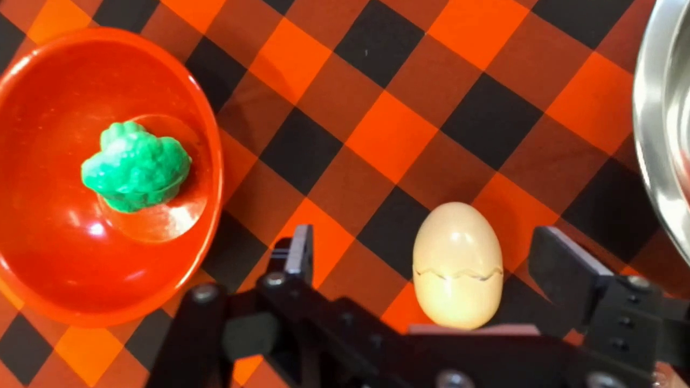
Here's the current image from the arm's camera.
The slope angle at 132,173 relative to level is 32 deg.
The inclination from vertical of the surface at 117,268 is 39 deg.
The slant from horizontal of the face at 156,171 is 60 deg.
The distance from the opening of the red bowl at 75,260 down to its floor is 0.055 metres.
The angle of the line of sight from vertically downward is 12 deg.
